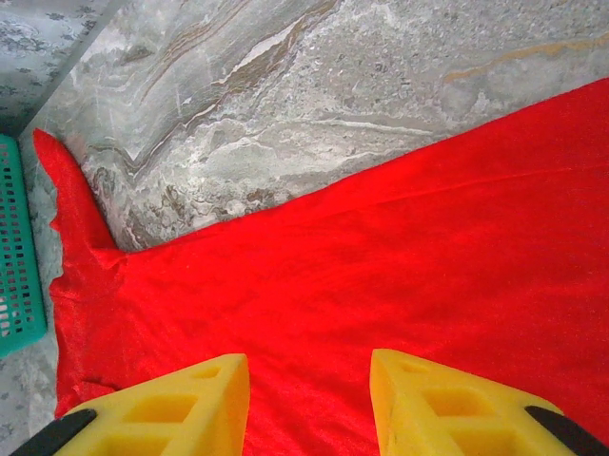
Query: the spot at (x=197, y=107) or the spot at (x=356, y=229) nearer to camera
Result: the spot at (x=356, y=229)
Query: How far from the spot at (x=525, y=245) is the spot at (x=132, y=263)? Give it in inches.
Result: 11.1 inches
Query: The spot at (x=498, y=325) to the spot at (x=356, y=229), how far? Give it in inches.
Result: 2.8 inches
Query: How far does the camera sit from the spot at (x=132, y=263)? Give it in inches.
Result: 12.0 inches
